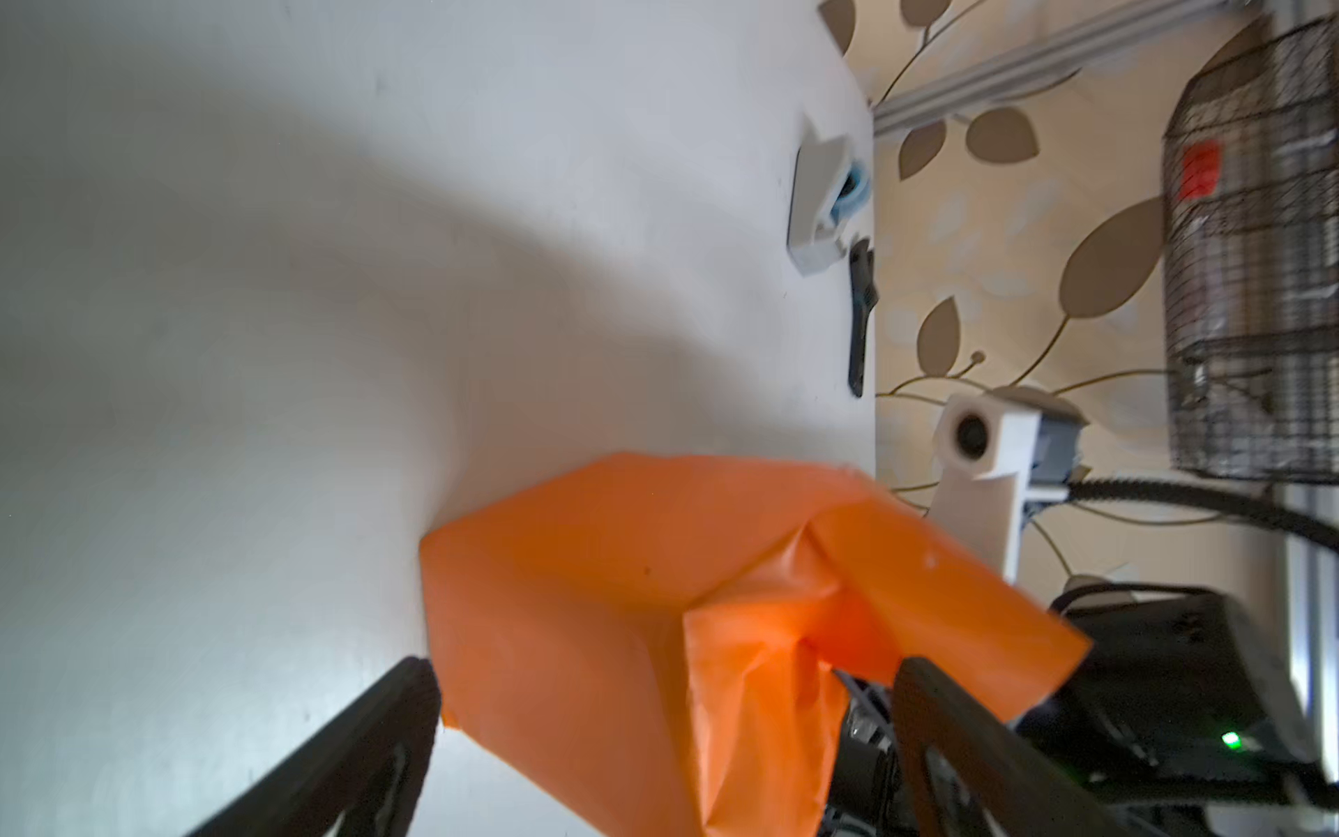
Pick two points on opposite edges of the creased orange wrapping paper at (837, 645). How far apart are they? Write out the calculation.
True size ≈ 21.2 cm
Edge pixels: (430, 645), (1086, 645)
Apparent size = 1086 - 430 = 656 px
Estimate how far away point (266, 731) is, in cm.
14.5
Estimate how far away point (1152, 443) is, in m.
0.558
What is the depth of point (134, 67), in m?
0.125
